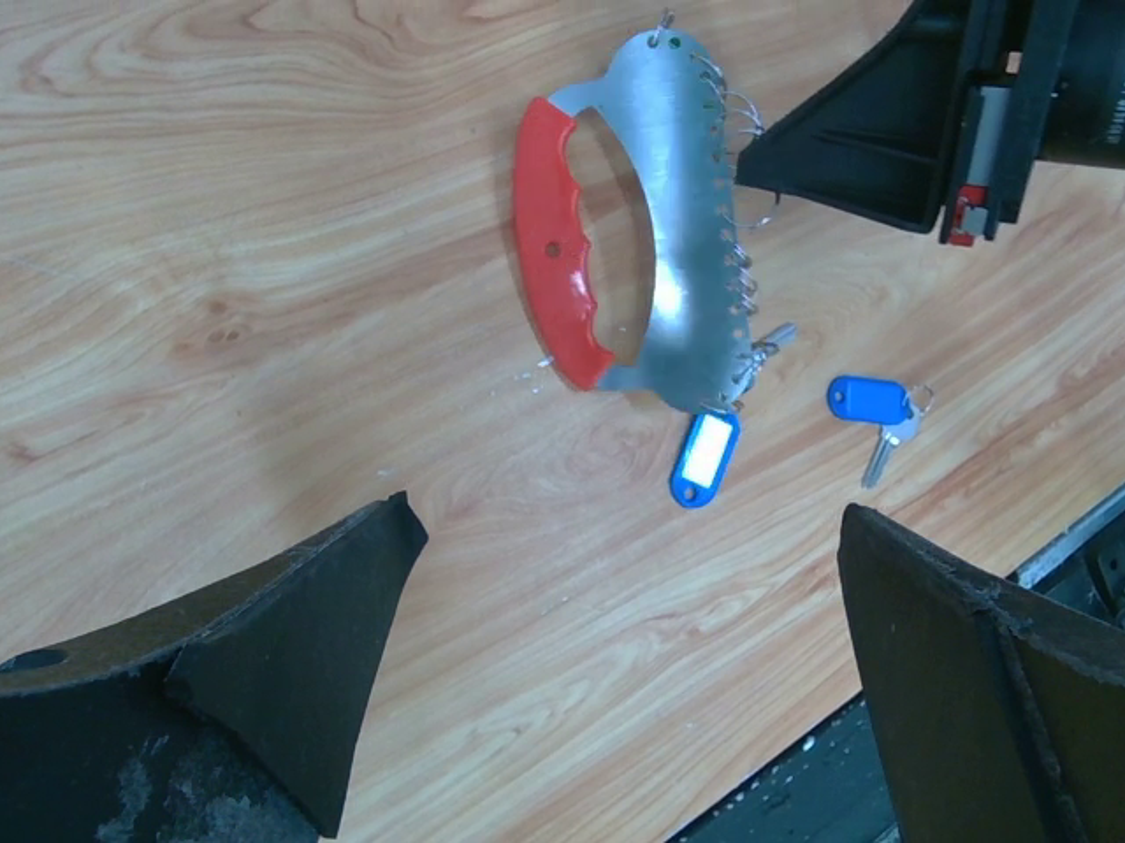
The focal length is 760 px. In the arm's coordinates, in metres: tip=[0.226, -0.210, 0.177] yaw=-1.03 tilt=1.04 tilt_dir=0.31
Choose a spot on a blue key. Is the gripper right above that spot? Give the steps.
Blue key: pixel (867, 399)
Spot straight below the gripper: (468, 512)
Gap right in the image ≈ 0.196 m
Gap up in the image ≈ 0.057 m
Image right, in the arm's axes = (cos(yaw), sin(yaw)) = (cos(-1.03), sin(-1.03)) = (0.515, -0.857)
Image up, in the arm's axes = (-sin(yaw), cos(yaw)) = (0.857, 0.515)
Move = gap right × image right + gap up × image up = 0.196 × (0.515, -0.857) + 0.057 × (0.857, 0.515) = (0.150, -0.139) m
Goal = tip + move = (0.226, -0.210) + (0.150, -0.139) = (0.376, -0.349) m
Length of the move = √(0.150² + (-0.139)²) = 0.205 m
Lined up (within 0.02 m)? 0.205 ≥ 0.02, so no
